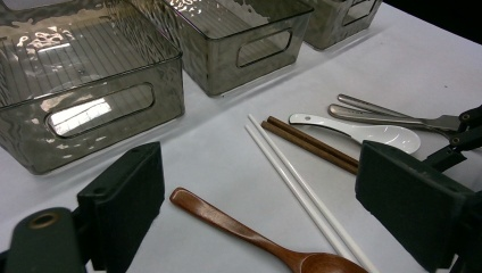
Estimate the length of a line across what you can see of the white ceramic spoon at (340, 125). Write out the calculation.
True size ≈ 13.5 cm
Edge pixels: (291, 115), (420, 143)
Apparent size = √((420 − 291)² + (143 − 115)²) = 132 px
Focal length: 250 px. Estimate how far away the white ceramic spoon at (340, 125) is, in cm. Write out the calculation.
Depth = focal length × true size ÷ apparent size = 250 × 13.5 ÷ 132 = 25.6 cm
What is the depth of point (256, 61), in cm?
30.1
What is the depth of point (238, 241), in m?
0.198
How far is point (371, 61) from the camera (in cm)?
37.8
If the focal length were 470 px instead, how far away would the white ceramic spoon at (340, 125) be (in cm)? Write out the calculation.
Depth = focal length × true size ÷ apparent size = 470 × 13.5 ÷ 132 = 48.1 cm
